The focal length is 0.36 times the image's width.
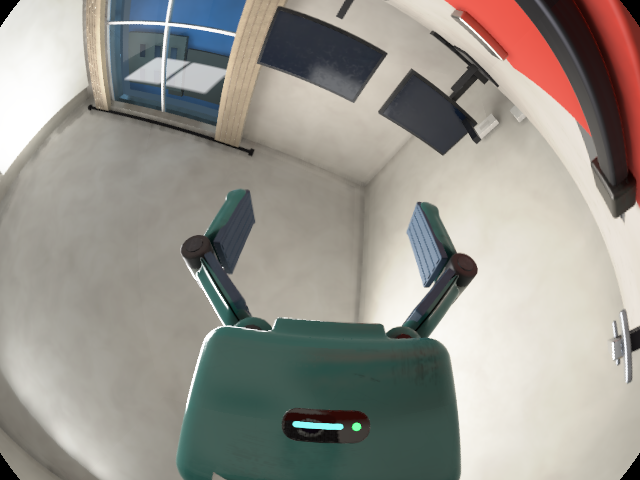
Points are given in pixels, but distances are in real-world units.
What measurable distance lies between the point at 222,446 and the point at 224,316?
0.167ft

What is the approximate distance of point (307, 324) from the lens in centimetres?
6.2

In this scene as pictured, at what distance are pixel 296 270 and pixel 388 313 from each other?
87.5 centimetres

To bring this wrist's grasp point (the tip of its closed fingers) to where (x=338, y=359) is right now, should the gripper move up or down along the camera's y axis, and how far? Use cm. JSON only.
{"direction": "down", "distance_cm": 4.6}

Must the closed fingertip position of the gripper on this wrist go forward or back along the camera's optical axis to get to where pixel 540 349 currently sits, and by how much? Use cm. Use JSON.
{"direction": "forward", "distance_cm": 44.7}

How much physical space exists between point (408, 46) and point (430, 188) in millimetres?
1266

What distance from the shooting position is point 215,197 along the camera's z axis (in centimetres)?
200.7

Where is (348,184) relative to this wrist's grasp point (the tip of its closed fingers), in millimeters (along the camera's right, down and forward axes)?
(351, -680, 2705)

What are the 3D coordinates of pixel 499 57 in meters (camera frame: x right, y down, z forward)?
(0.113, -0.115, 0.081)

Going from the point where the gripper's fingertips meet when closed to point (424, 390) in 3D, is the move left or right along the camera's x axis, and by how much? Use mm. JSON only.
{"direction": "right", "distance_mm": 18}

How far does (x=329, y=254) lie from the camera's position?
2262 mm

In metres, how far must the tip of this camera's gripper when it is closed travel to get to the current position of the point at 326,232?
2.23

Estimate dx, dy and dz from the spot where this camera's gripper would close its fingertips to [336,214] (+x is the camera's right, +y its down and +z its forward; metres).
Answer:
(0.174, -0.262, 2.395)

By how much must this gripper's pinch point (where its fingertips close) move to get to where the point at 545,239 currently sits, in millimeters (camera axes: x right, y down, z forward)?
(1049, 15, 584)

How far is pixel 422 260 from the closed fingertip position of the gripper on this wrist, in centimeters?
5.9

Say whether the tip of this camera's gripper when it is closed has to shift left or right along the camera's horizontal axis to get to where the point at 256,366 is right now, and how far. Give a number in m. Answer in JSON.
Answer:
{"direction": "left", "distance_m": 0.023}

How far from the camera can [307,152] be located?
2.59 meters

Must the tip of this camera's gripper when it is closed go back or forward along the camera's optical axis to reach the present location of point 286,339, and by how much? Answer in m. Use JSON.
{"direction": "back", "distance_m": 0.080}

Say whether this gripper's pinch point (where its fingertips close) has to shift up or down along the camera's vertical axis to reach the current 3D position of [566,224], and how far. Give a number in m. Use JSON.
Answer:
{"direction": "up", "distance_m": 0.052}

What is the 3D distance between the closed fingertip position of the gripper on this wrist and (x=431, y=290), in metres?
0.07
